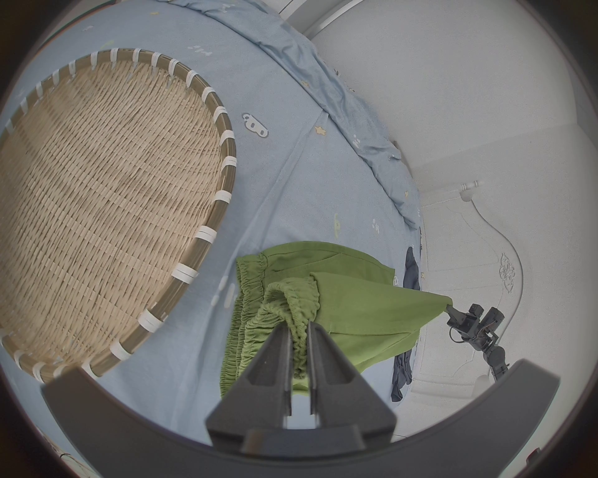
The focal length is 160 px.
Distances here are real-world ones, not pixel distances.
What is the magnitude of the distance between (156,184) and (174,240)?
59mm

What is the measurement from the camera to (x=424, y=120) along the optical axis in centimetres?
96.9

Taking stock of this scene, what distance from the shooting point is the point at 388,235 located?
51.8 cm

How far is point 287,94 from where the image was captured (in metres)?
0.296

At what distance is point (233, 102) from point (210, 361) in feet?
1.160

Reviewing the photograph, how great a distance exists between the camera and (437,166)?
3.872ft

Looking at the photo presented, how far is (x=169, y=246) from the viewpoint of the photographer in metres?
0.119

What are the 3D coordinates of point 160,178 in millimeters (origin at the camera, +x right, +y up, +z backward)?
(-133, 58, -120)

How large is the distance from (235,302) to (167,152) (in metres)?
0.172

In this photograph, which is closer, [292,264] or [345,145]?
[292,264]

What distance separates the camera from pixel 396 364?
43.6cm

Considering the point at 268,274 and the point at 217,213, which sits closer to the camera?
the point at 217,213

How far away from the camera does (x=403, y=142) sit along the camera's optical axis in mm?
1224

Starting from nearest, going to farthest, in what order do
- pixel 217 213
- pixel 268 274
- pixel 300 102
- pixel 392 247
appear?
pixel 217 213 < pixel 268 274 < pixel 300 102 < pixel 392 247

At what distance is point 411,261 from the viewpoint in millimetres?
619

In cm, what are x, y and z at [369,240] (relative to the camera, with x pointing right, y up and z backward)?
(18.8, -0.4, -40.6)

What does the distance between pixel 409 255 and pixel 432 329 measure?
51.7 centimetres

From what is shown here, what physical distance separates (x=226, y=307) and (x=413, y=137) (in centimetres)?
181.8

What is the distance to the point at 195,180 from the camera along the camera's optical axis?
0.134 meters

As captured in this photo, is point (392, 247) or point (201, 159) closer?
point (201, 159)

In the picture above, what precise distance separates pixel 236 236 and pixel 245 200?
4.7 cm

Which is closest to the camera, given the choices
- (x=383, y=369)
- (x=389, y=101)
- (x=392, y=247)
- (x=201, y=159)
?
(x=201, y=159)

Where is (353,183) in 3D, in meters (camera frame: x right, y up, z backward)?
(0.147, 0.148, -0.405)
